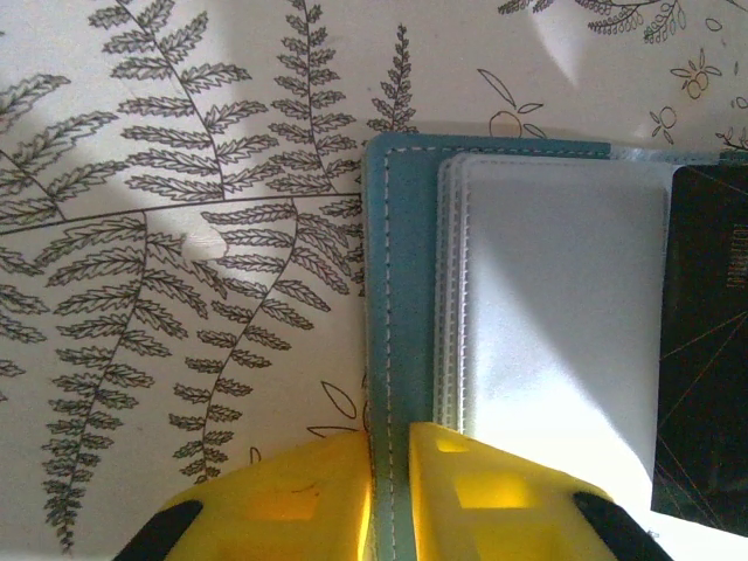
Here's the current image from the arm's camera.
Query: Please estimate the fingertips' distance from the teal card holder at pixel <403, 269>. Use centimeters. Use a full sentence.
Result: The gap from the gripper tips to the teal card holder at pixel <403, 269> is around 3.7 centimeters.
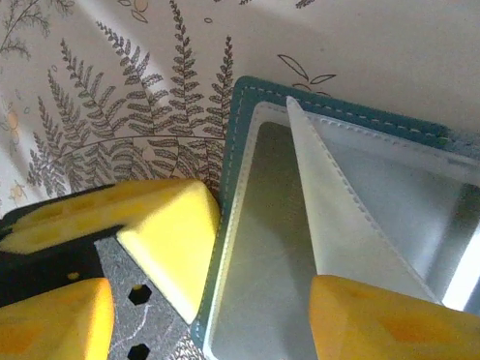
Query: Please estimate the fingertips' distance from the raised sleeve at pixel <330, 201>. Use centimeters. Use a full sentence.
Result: The gap from the gripper tips to the raised sleeve at pixel <330, 201> is around 3.8 centimeters.
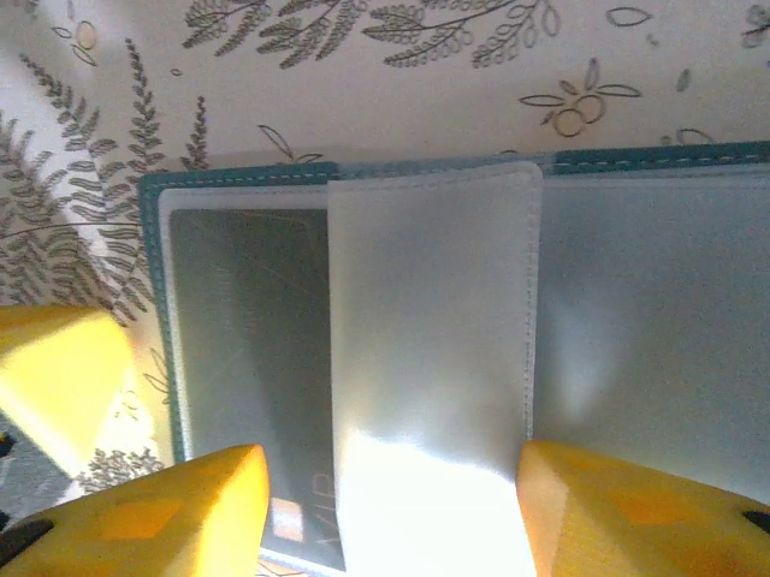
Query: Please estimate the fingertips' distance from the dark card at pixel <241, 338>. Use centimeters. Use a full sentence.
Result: The gap from the gripper tips to the dark card at pixel <241, 338> is around 5.2 centimeters.
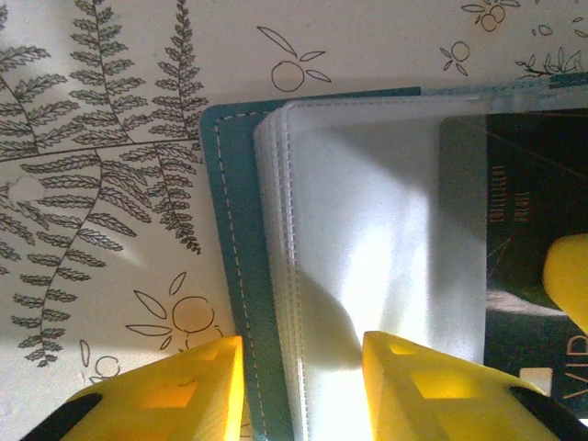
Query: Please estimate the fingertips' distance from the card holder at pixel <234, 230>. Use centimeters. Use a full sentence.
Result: The gap from the gripper tips to the card holder at pixel <234, 230> is around 3.7 centimeters.
